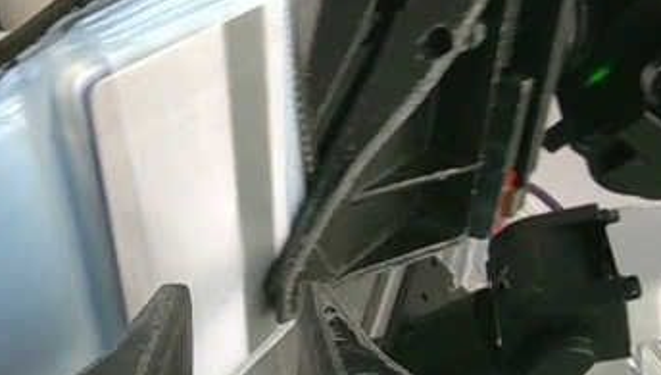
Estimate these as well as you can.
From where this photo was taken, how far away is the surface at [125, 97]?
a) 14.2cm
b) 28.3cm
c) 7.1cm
a
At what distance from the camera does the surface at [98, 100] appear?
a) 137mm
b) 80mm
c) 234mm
a
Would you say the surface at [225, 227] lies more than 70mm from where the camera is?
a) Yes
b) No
a
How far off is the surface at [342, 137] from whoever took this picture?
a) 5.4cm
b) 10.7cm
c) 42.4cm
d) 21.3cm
d
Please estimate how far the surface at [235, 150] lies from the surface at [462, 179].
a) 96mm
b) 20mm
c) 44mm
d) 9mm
a
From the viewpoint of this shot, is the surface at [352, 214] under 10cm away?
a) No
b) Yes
a
